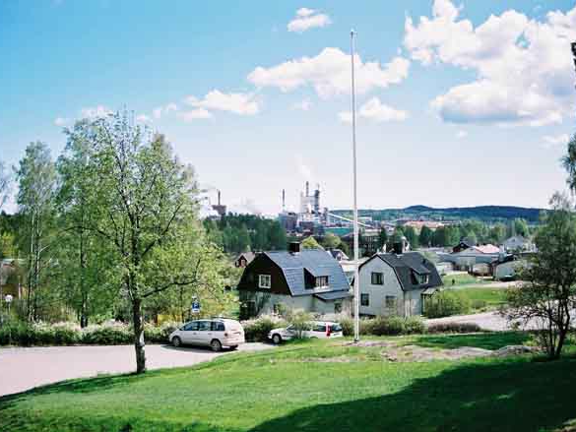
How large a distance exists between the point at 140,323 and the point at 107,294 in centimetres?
182

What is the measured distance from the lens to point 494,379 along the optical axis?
1223cm

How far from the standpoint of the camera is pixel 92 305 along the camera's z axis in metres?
17.6

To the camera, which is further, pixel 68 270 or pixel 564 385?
pixel 68 270

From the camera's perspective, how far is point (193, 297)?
19.2m

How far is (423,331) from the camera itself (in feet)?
91.1

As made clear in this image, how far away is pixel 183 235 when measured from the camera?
61.8ft

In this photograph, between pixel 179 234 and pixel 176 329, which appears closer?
pixel 179 234

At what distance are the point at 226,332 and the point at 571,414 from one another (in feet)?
59.9

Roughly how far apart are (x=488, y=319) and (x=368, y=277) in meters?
15.9

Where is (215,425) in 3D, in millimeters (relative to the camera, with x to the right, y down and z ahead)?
(-1467, 4218, 10468)

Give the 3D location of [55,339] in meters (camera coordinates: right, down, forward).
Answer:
(-13.10, 7.00, 29.13)

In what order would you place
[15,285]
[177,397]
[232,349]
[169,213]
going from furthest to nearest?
[15,285] → [232,349] → [169,213] → [177,397]

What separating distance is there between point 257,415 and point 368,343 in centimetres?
1002

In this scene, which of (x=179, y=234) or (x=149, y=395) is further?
(x=179, y=234)

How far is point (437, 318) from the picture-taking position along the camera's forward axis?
47.2 m

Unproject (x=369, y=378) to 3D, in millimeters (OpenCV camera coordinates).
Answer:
(2162, 4306, 13891)

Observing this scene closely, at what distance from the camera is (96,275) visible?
57.6 ft

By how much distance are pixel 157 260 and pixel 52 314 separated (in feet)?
77.4

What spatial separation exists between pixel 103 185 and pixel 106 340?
1441 cm

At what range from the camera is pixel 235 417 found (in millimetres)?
10891

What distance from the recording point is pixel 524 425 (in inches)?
336

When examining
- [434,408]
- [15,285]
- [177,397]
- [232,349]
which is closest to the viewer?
[434,408]
